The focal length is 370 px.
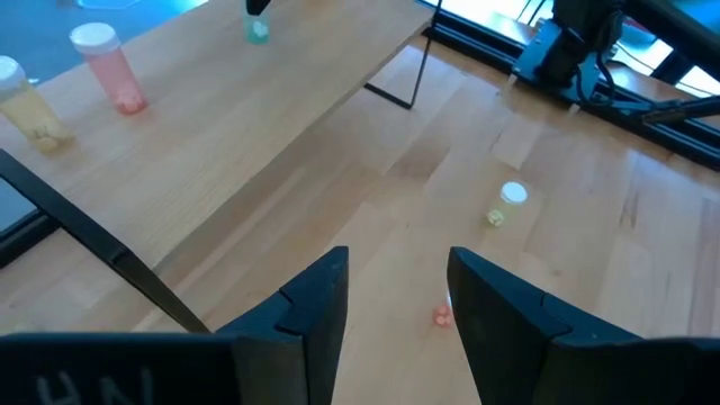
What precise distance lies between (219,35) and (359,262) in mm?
271

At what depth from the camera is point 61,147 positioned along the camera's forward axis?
0.868ft

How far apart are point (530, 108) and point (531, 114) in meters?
0.015

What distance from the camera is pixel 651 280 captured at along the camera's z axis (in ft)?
1.391

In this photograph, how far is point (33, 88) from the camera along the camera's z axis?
0.232m

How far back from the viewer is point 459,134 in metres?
0.532

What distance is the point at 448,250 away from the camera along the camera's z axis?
16.59 inches

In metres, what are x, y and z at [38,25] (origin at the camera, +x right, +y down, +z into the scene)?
(-1.722, -0.961, 1.916)

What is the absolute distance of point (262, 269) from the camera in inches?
15.25

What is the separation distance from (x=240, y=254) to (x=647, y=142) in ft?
2.052

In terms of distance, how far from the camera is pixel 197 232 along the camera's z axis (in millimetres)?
241

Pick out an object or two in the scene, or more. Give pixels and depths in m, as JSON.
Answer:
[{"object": "small yellowish bottle", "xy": [505, 203], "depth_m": 0.405}, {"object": "pink bottle", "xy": [108, 68], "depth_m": 0.252}]

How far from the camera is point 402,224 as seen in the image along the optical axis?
0.435 meters

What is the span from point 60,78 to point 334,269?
1.145ft

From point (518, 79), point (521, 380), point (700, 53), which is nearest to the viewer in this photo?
point (521, 380)

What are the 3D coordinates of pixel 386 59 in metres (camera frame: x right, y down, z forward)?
(0.023, -0.147, 0.362)

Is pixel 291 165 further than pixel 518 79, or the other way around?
pixel 518 79

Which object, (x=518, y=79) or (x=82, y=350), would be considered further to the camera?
(x=518, y=79)
